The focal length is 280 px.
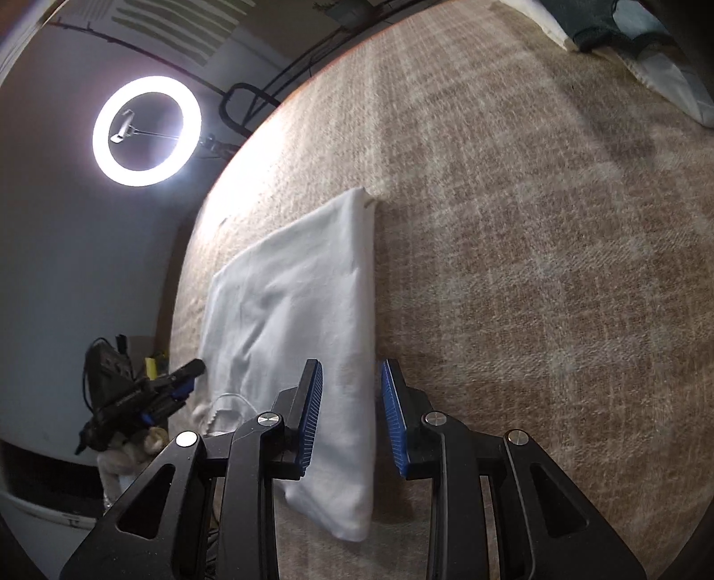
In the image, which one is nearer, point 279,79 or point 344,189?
point 344,189

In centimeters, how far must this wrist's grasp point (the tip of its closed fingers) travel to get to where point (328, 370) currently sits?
1.3

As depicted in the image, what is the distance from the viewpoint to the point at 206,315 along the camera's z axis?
1.033ft

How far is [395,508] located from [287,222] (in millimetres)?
225

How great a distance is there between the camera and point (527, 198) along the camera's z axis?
4.00 inches

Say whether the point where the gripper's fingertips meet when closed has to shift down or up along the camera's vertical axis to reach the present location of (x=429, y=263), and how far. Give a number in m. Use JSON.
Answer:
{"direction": "up", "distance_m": 0.053}

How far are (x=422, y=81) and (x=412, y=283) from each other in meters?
0.171

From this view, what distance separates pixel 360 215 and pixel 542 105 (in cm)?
13.3

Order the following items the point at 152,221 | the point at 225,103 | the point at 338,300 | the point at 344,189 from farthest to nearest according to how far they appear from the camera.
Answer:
the point at 152,221
the point at 225,103
the point at 344,189
the point at 338,300

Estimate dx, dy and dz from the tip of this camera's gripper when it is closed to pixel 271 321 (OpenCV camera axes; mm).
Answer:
(-53, -20, 43)

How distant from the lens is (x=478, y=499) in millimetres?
44

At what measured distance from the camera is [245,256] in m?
0.251

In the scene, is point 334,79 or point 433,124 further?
point 334,79

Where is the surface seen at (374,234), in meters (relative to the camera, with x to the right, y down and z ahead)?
(0.013, -0.036, 0.157)

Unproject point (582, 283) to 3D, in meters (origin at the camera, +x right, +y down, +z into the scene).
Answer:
(0.090, -0.005, 0.080)

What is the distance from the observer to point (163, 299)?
2074mm

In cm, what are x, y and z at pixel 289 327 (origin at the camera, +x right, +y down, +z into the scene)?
(-3.6, 1.8, 15.7)

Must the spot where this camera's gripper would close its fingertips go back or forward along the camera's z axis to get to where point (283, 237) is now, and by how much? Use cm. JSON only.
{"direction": "forward", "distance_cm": 7.1}

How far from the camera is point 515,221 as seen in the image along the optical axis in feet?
0.342

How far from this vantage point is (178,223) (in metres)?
2.196

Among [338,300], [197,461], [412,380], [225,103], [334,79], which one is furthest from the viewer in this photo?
[225,103]

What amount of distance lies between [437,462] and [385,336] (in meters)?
0.080

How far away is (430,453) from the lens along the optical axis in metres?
0.065

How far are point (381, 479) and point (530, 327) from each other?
100mm

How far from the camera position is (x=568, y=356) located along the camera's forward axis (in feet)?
0.257

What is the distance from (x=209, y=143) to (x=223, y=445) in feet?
2.213

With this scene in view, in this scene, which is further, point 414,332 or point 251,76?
point 251,76
